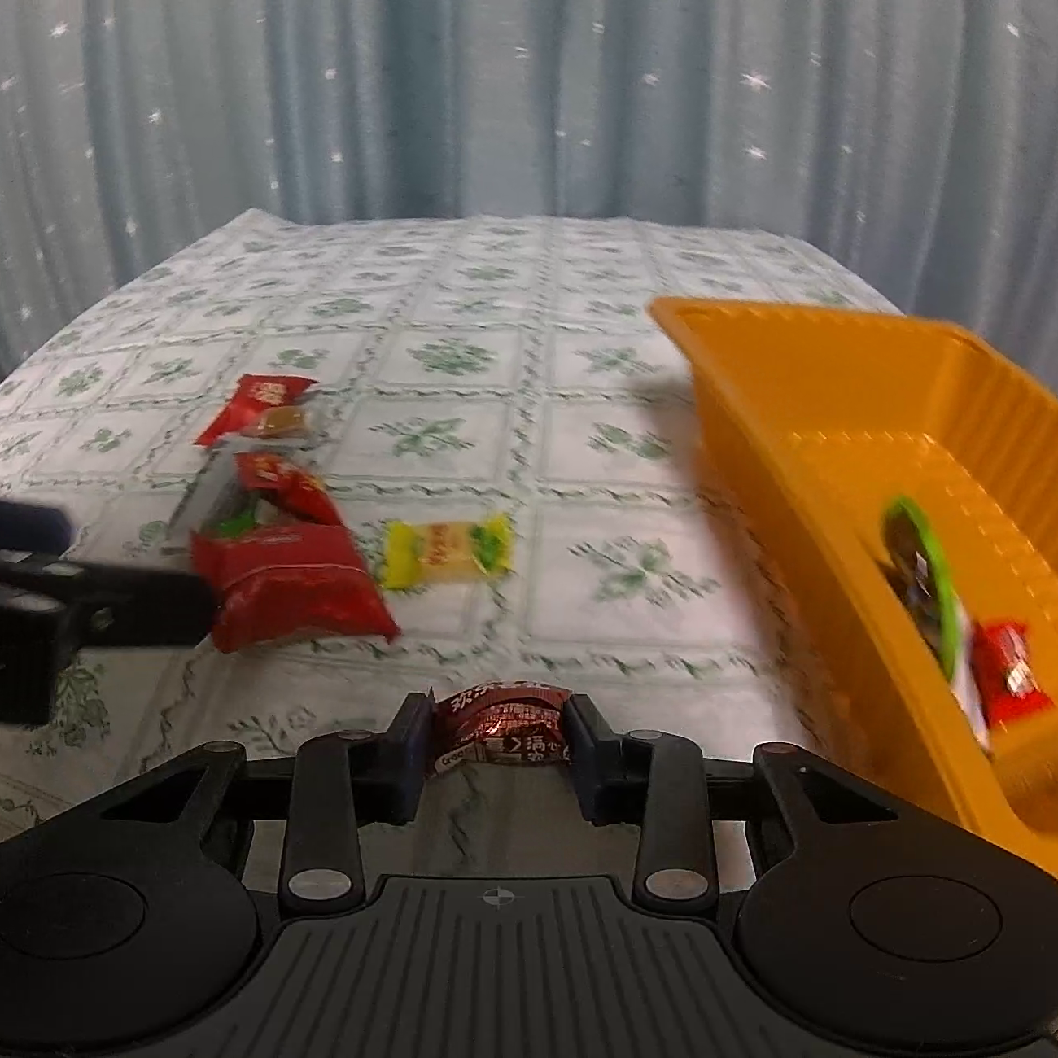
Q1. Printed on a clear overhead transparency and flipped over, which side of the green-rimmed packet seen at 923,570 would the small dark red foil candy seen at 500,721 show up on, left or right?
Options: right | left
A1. right

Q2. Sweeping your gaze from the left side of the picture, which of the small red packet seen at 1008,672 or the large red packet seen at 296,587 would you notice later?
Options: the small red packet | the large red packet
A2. the small red packet

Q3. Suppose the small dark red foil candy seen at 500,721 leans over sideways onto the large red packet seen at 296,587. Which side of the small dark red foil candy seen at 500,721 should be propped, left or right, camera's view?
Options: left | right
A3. left

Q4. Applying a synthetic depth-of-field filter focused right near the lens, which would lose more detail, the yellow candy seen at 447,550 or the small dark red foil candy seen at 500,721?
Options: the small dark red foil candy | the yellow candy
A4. the yellow candy

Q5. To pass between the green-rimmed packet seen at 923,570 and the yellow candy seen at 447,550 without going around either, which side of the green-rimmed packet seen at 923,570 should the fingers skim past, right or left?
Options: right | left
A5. left

